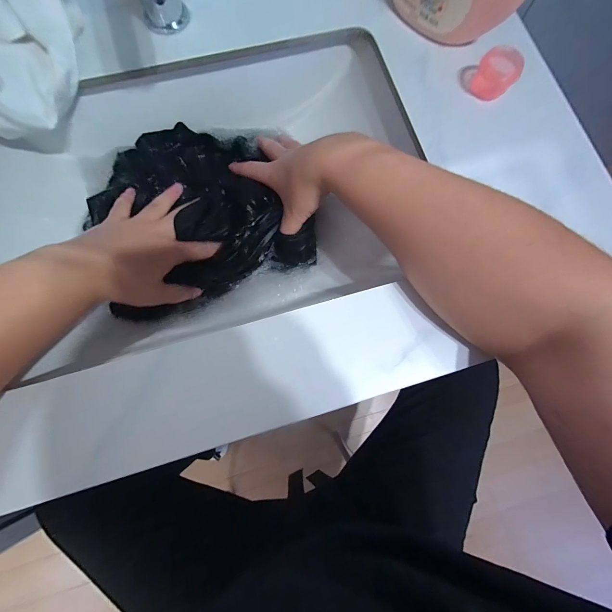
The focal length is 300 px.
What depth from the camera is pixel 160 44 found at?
33.3 cm

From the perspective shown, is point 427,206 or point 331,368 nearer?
point 427,206

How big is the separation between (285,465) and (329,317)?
2.982 ft

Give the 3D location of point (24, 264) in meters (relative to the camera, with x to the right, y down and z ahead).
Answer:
(-0.227, -0.033, 0.240)

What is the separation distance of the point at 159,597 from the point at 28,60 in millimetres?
715

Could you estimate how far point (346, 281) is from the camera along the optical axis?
35.7cm

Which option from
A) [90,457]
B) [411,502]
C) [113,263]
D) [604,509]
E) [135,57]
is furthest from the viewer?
[411,502]

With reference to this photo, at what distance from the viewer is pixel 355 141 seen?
0.268 metres

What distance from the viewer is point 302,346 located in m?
0.268

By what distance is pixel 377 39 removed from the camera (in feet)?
1.117

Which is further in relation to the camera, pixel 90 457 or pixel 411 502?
pixel 411 502

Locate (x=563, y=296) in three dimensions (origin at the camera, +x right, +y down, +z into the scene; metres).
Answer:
(0.162, -0.006, 0.187)

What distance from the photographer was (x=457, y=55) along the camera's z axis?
339 mm

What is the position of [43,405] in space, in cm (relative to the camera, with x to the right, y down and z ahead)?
(-22.1, 8.4, 25.1)

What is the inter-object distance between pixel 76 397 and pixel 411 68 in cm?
47.4

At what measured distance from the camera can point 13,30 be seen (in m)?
0.300

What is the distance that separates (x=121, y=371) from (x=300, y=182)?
245mm

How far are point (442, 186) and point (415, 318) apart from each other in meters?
0.111

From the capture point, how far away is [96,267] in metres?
0.273

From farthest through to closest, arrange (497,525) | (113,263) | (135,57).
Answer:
(497,525), (135,57), (113,263)

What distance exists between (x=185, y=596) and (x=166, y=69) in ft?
2.338

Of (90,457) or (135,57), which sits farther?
(135,57)

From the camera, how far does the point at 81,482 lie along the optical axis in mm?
242
